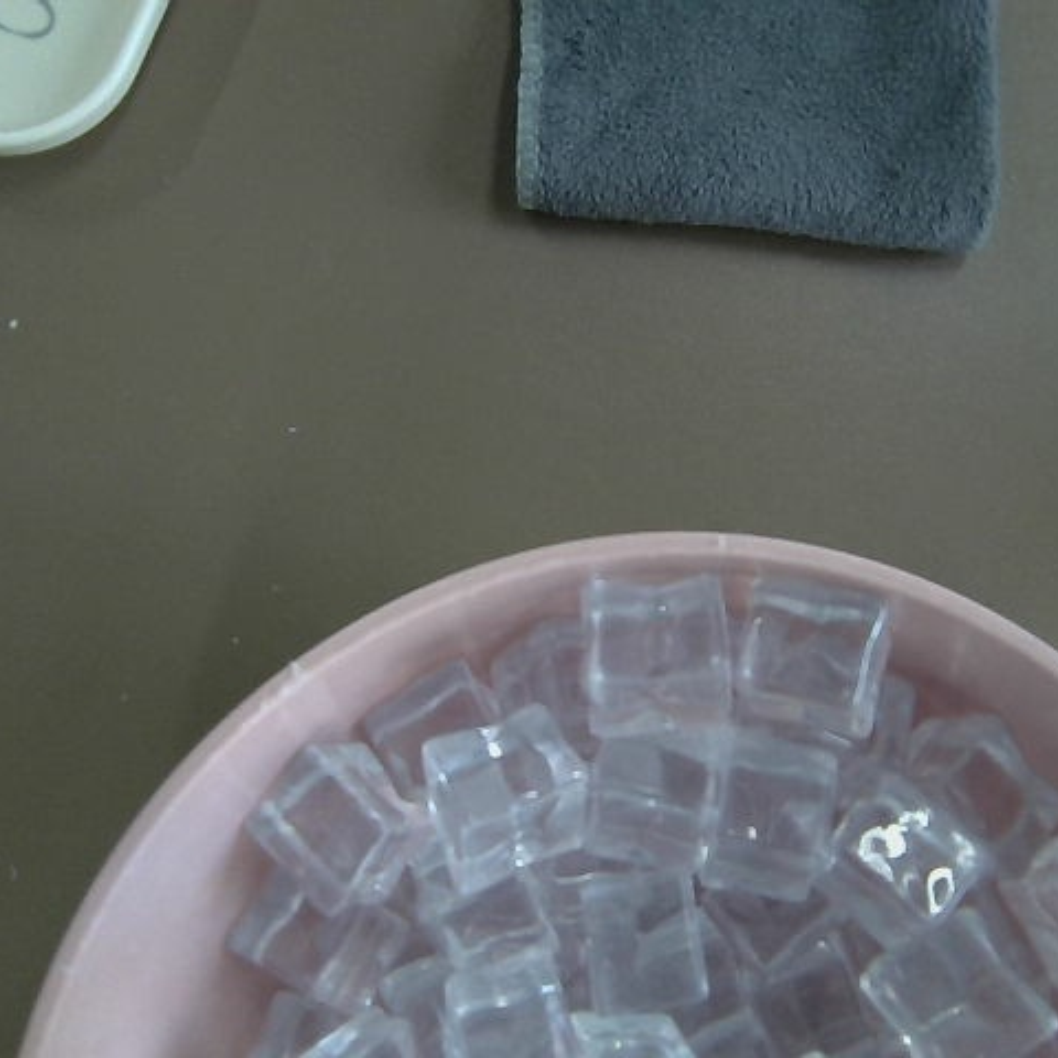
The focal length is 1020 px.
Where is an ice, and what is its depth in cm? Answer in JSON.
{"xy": [657, 638], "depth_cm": 17.3}
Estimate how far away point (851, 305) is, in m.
0.268
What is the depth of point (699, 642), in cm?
17.3
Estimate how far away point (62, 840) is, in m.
0.244
